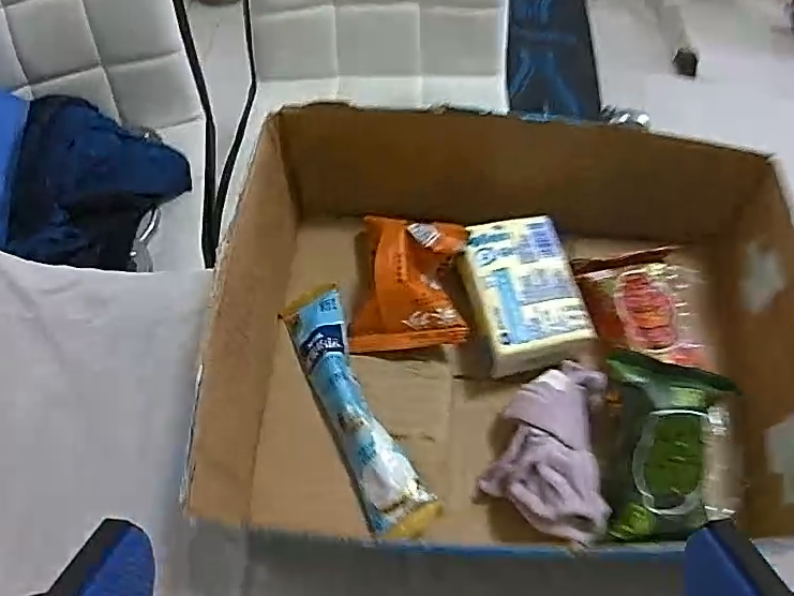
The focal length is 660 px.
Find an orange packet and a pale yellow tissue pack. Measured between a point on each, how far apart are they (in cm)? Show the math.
Orange packet: at (412, 285), depth ≈ 40.0 cm
Pale yellow tissue pack: at (524, 296), depth ≈ 40.2 cm
Gap across the image ≈ 7.0 cm
Depth gap = 40.2 − 40.0 = 0.2 cm
Distance = √(gap across the image² + depth gap²) = √(7.0² + 0.2²) = 7.0 cm
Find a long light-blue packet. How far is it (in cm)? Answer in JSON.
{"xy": [358, 419], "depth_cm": 38.0}
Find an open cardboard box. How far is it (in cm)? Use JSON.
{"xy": [240, 291], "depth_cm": 36.3}
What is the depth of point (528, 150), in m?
0.411
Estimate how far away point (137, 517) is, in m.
0.382
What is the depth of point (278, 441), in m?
0.402
